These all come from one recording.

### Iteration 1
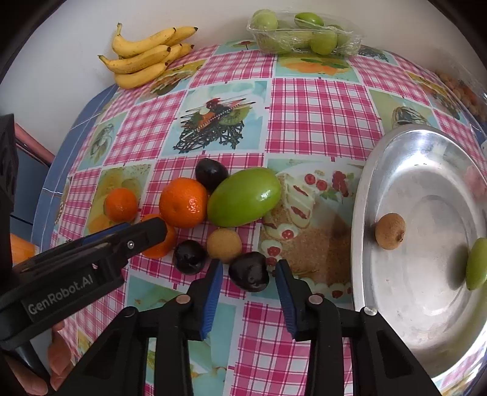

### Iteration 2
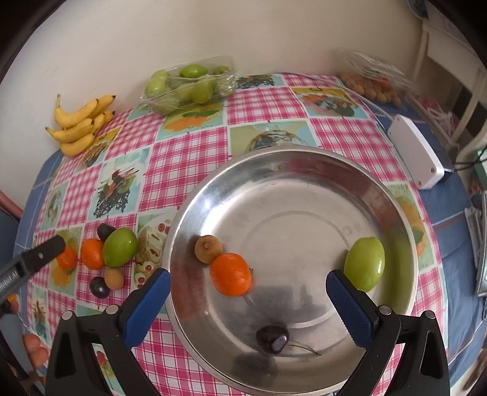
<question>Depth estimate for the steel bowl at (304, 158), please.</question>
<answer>Depth: 19 cm.</answer>
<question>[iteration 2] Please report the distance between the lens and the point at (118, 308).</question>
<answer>The camera is 6 cm from the point at (118, 308).</answer>
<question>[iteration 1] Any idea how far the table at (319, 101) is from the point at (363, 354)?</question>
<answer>About 22 cm.</answer>
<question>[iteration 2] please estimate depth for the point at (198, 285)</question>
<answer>I'd say 16 cm.</answer>
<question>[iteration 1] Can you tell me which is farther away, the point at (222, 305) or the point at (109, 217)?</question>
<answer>The point at (109, 217), by depth.</answer>
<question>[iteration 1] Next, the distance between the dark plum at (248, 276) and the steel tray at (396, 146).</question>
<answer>They're about 15 cm apart.</answer>
